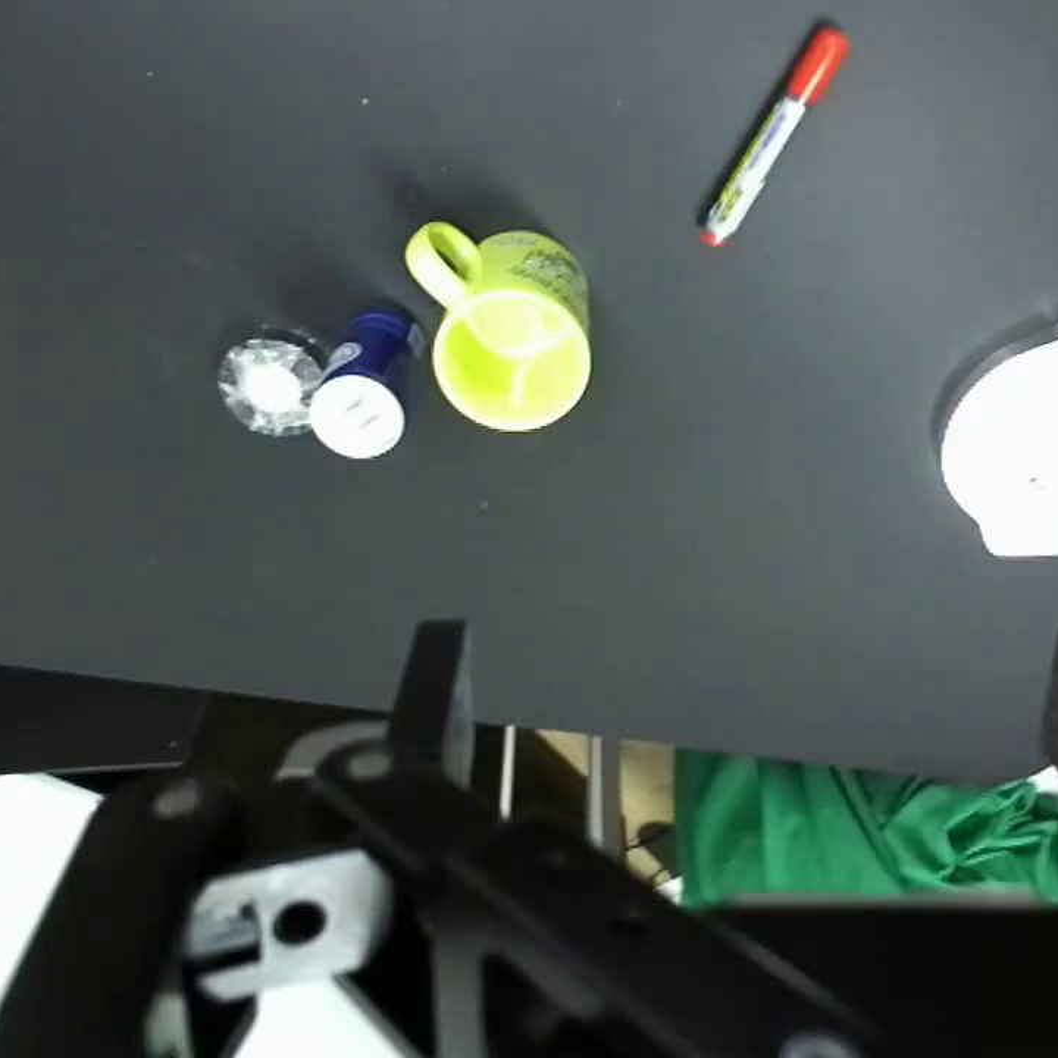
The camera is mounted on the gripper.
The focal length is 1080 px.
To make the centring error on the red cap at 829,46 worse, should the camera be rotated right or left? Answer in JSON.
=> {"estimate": "left"}
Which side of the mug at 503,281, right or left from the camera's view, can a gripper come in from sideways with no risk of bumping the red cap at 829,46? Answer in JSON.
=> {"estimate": "left"}
